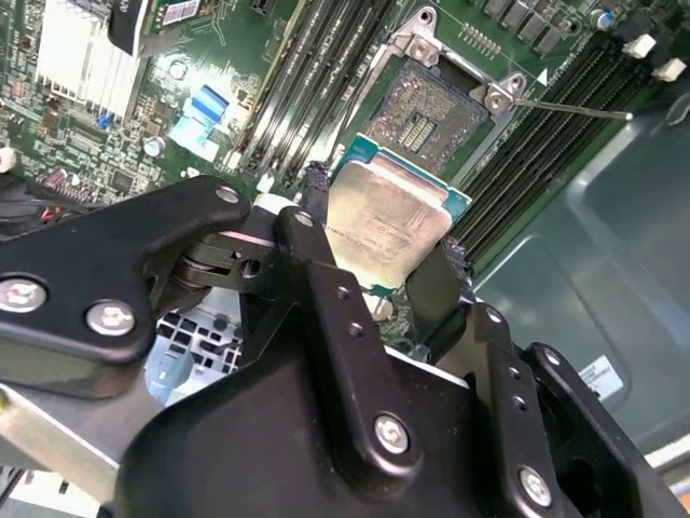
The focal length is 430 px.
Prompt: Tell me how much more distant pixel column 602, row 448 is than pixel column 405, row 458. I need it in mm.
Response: Estimated 30 millimeters.

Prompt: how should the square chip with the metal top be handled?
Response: hold it gently by its edges and keep from touching the contacts underneath.

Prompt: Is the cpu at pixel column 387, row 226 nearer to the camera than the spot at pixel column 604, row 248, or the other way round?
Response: I'd say the cpu.

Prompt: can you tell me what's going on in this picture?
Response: a black robotic gripper is holding a processor near an open socket on a green circuit board inside a metal case.

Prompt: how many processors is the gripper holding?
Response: the gripper is holding one processor.

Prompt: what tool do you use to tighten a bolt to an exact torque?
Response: a torque wrench

